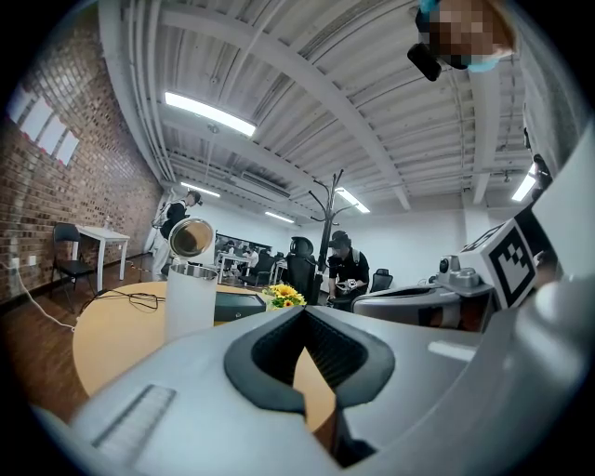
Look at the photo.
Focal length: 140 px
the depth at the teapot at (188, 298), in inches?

9.8 in.

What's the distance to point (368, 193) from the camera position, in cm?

324.7 cm.

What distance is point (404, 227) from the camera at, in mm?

2917 mm.

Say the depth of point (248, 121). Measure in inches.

49.4 in.

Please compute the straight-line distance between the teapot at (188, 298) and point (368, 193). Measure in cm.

378.2 cm.

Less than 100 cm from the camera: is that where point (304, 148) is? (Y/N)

N.

